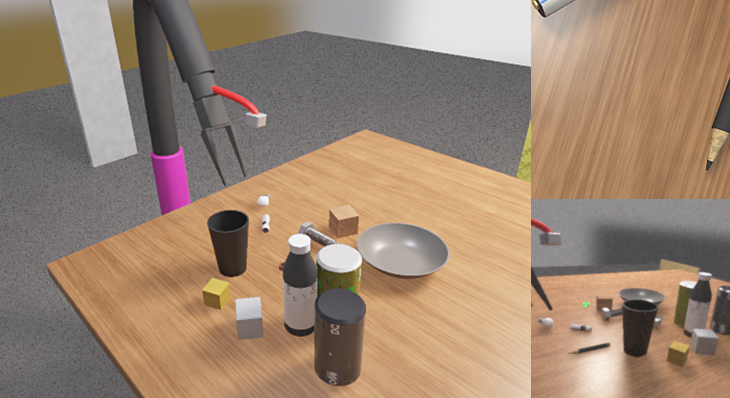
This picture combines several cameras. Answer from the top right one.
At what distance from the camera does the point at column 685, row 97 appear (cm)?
22 cm
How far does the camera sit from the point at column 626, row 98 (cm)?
21 cm
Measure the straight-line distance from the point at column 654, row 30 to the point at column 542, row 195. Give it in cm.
10 cm
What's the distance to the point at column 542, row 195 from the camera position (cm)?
20 cm
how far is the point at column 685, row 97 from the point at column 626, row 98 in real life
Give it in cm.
3 cm
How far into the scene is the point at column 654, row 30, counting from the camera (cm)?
22 cm
